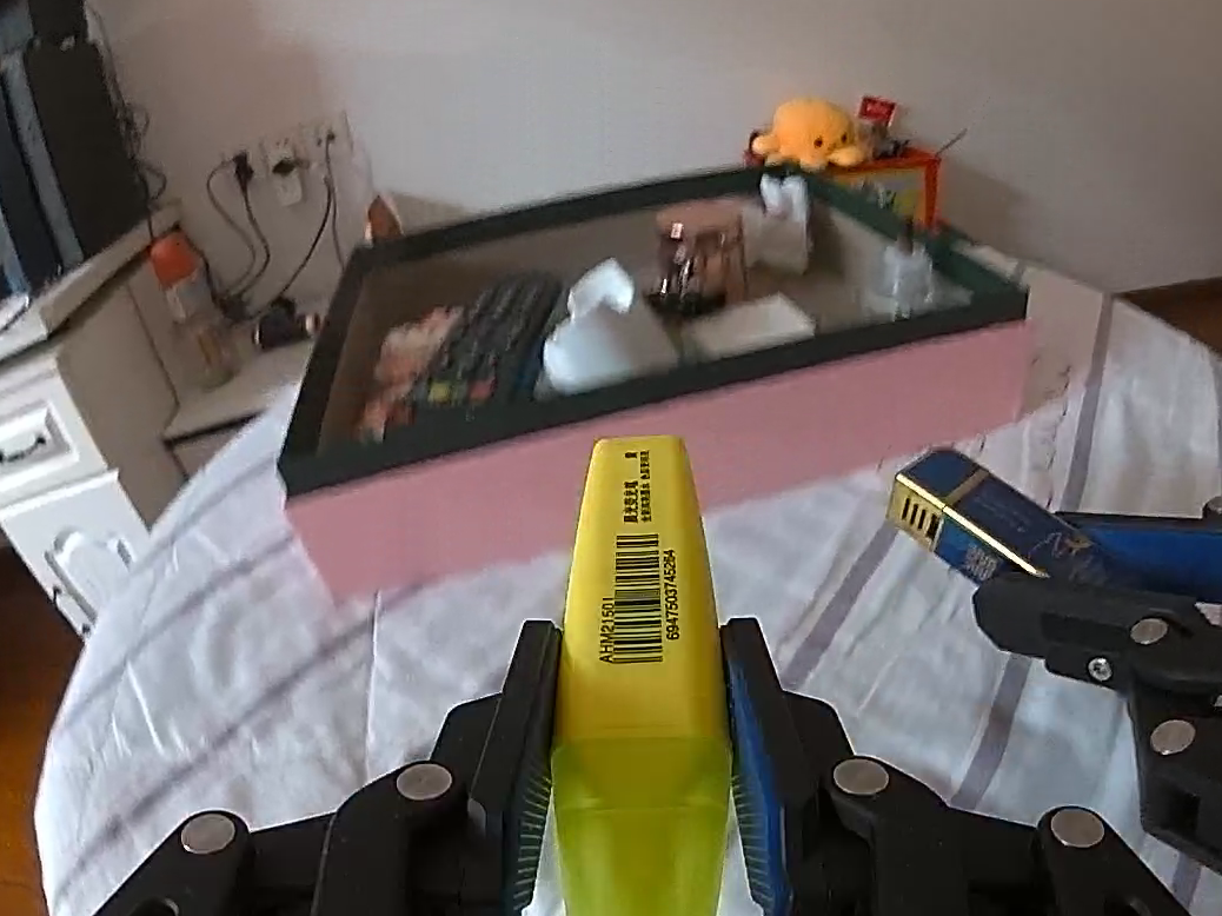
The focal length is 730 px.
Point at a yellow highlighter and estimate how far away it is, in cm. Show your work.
Position in the image: (639, 736)
Opposite edges: (557, 697), (724, 697)
Size in the image = 724 - 557 = 167 px
True size ≈ 2.4 cm
Distance from the camera = focal length × true size / size in the image = 730 × 2.4 / 167 = 10.5 cm
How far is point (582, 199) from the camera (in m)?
0.413
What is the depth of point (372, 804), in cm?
7.2
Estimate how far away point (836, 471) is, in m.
0.261
